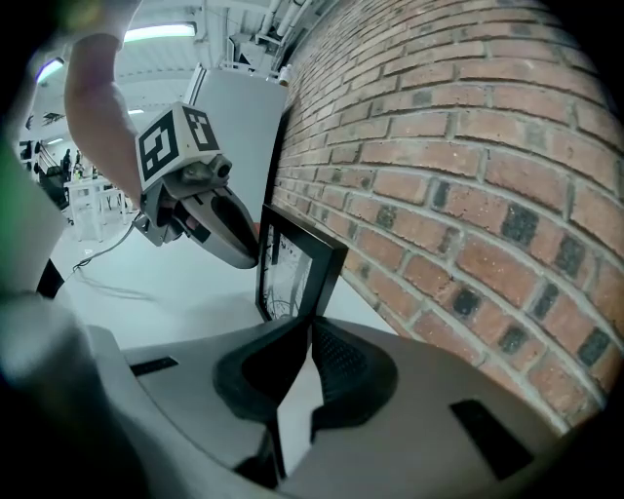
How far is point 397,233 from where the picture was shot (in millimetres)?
233

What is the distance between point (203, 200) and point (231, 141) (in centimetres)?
79.2

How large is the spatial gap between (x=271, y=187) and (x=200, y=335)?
1.019m

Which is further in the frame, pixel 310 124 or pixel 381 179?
pixel 310 124

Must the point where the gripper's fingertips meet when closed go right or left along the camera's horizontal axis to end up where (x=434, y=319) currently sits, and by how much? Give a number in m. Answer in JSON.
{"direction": "right", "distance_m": 0.185}

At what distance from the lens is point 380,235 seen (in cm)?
26.3

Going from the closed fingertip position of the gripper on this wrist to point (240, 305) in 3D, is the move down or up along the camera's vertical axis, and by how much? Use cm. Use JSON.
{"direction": "down", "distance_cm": 3.7}

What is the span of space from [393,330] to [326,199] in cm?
36.5

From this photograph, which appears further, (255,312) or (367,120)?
(367,120)

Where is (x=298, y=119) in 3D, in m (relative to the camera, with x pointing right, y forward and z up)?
(-0.076, 0.629, 0.669)

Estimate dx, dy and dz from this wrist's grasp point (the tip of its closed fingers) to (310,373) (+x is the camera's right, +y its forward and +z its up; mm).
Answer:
(4, 34, -94)

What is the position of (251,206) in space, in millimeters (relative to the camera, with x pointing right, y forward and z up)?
(-385, 857, 254)

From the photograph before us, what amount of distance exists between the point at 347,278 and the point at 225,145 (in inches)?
34.71

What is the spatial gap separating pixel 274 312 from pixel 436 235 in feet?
0.794

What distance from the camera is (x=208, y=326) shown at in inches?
6.15

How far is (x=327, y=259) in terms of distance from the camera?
104 millimetres

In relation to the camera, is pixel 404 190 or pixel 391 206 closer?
pixel 404 190

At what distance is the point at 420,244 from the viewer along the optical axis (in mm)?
197

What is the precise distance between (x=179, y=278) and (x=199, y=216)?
178mm

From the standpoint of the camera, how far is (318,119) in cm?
46.2

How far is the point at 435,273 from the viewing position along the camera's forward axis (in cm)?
17.6

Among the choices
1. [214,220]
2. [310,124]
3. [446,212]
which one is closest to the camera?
[214,220]

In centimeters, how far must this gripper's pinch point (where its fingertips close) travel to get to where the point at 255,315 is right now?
12.9

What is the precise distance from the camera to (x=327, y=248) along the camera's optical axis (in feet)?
0.337

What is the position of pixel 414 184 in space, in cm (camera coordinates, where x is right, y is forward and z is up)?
(16.5, 20.2, 10.2)

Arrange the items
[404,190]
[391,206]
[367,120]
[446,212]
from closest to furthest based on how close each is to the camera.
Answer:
[446,212] → [404,190] → [391,206] → [367,120]

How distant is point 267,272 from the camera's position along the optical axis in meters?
0.160
